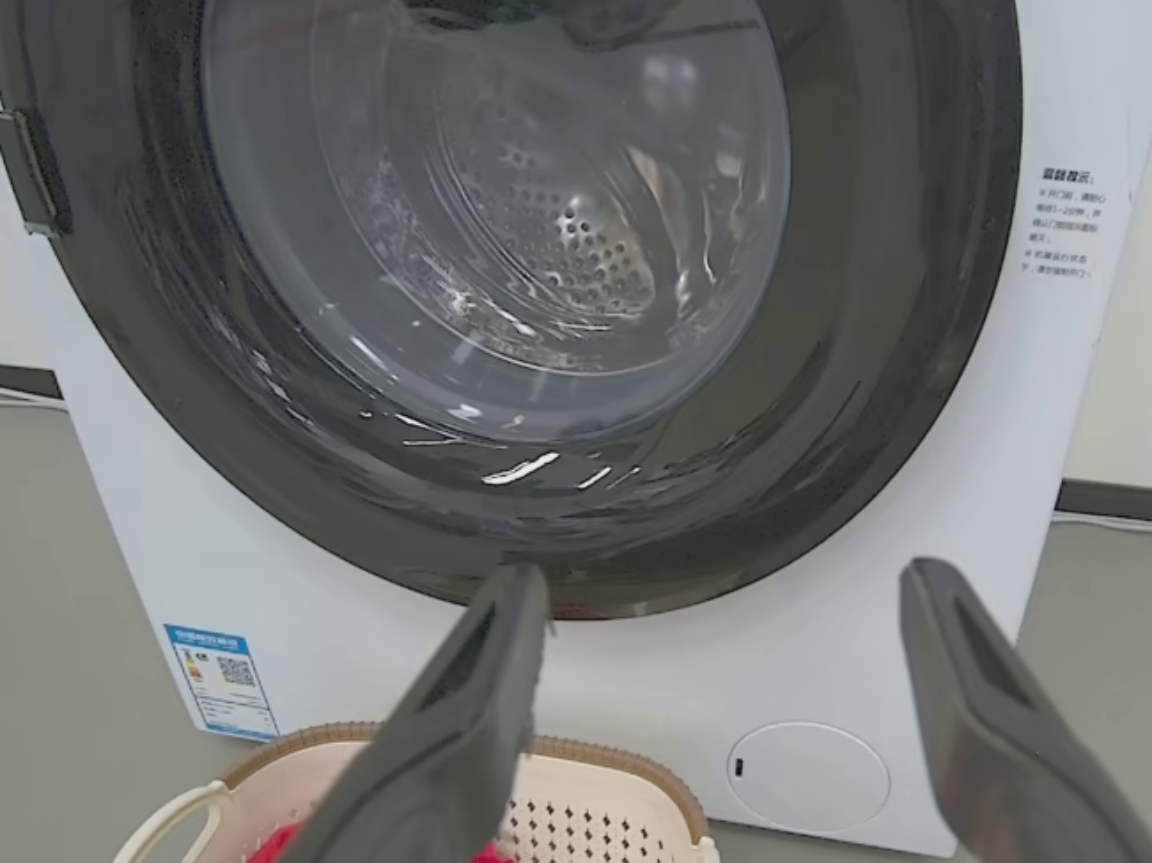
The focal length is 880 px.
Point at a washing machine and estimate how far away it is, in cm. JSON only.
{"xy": [571, 126], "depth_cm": 43.7}
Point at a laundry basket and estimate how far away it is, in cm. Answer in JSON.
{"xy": [603, 831], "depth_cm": 52.5}
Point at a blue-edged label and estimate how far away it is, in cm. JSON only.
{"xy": [217, 658], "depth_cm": 62.9}
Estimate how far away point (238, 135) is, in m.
0.441
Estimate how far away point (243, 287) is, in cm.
46.6
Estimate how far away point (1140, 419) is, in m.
0.874
